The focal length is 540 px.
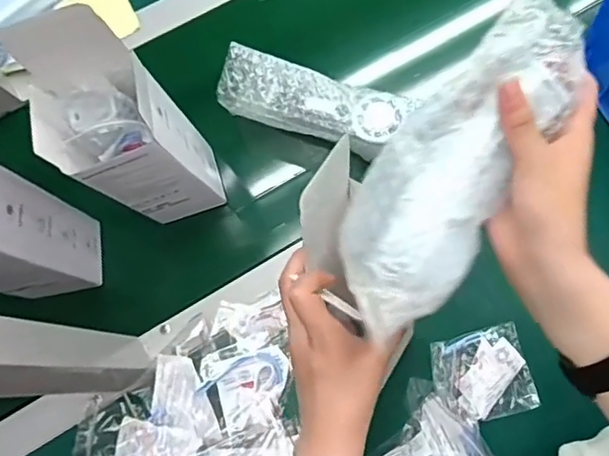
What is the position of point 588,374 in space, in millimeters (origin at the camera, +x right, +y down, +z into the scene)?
(176, 92, 311)

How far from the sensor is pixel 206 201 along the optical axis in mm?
601

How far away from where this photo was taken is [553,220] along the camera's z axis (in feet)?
0.94

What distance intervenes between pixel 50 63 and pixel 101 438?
34.5 cm

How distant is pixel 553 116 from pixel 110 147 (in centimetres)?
35.7

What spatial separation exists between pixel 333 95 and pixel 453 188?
291 mm

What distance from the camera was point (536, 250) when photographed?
0.931 ft

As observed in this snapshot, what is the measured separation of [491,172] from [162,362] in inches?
15.18

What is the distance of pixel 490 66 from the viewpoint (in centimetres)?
28.3

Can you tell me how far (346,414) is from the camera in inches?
14.40

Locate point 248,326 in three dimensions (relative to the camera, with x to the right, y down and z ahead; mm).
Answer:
(-49, 98, 567)

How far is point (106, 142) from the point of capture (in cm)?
48.3

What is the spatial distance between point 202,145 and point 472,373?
36.1 centimetres

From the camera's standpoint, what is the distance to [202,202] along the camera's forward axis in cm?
60.0

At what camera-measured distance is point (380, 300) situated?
0.29 metres

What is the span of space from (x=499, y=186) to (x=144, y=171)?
0.33 m

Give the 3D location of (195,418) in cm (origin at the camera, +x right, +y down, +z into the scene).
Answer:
(-9.5, 17.9, 54.6)

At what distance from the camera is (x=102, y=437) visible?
22.52 inches
